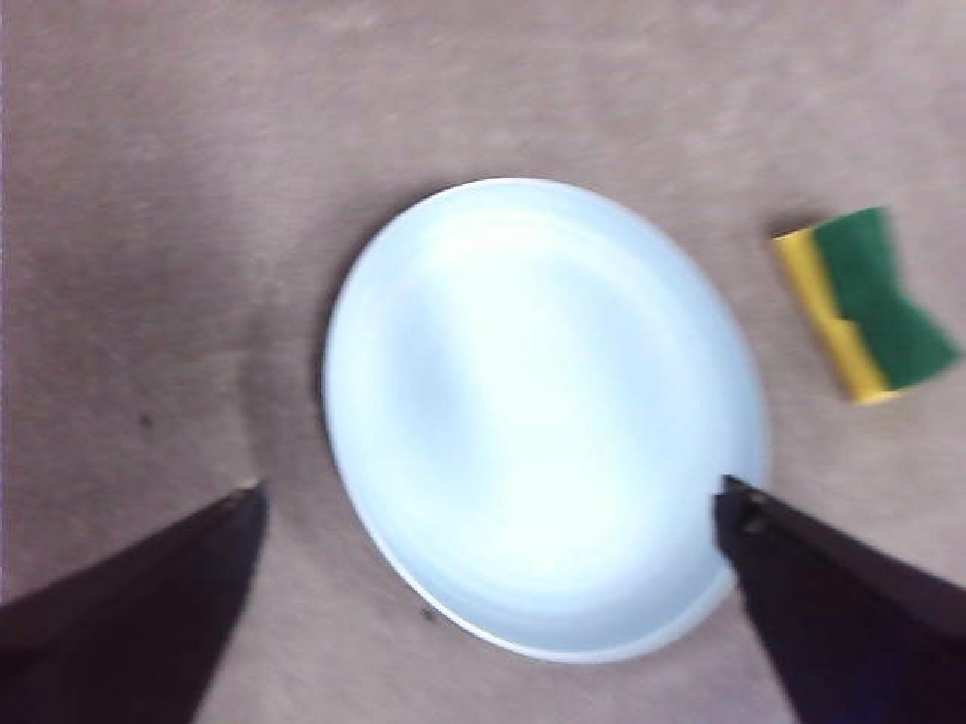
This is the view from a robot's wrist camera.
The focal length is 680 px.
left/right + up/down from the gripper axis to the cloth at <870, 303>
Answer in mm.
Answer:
right 199 mm / down 27 mm
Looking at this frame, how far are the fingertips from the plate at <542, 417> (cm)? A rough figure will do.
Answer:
~17 cm
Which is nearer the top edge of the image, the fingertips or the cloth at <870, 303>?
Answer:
the cloth at <870, 303>
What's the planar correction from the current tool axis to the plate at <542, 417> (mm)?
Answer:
right 22 mm / down 58 mm
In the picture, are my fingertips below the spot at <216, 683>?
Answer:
no
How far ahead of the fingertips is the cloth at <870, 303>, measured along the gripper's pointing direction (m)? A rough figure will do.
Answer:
~0.24 m
